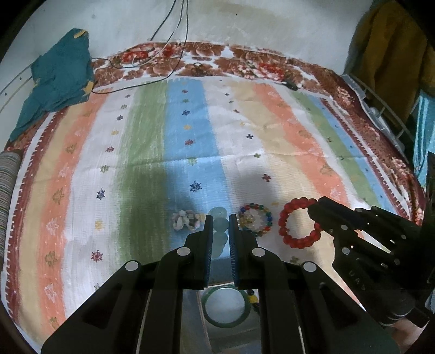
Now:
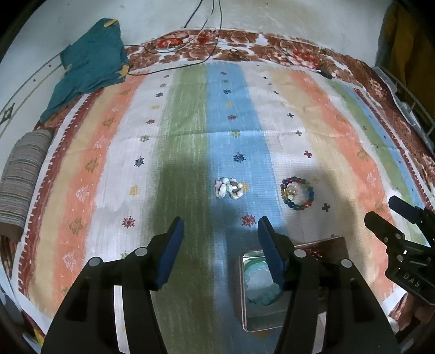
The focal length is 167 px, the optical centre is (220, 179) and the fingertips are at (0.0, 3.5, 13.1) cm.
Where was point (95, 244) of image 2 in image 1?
[70, 277]
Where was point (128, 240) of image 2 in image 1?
[99, 274]
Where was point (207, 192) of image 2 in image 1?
[165, 225]
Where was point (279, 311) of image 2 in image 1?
[245, 330]
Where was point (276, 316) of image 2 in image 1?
[243, 334]
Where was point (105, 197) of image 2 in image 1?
[73, 230]
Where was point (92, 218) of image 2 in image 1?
[64, 252]
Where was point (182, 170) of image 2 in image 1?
[140, 203]
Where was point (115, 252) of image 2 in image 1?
[90, 285]
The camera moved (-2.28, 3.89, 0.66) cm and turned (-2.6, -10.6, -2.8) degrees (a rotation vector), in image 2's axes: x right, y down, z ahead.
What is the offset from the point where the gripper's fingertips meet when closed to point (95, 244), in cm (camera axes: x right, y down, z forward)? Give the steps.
Match in image 1: (70, 277)
Lens distortion: too large to triangulate
Depth ≈ 20.1 cm
Right of the camera ≈ -20.4 cm
Down from the camera ≈ 10.6 cm
From the fingertips = (right, down, depth) - fingertips = (-20.4, 10.6, 20.1) - (0.0, 3.5, 13.1) = (-20.4, 7.1, 7.0) cm
Between the fingers? no
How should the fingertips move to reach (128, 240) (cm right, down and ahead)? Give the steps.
Match in image 1: (99, 274)
Lens distortion: too large to triangulate
Depth ≈ 21.2 cm
Right of the camera ≈ -13.8 cm
Down from the camera ≈ 9.1 cm
From the fingertips = (right, down, depth) - fingertips = (-13.8, 9.1, 21.2) - (0.0, 3.5, 13.1) = (-13.8, 5.6, 8.1) cm
Between the fingers? no
